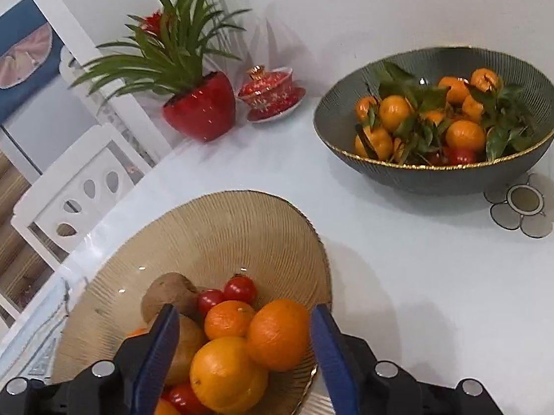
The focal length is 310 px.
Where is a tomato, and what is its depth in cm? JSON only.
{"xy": [241, 288], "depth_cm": 25.5}
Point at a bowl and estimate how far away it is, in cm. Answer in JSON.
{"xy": [334, 119], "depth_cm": 31.5}
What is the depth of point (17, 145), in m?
0.902
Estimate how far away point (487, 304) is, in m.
0.160
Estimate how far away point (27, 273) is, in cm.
159.9
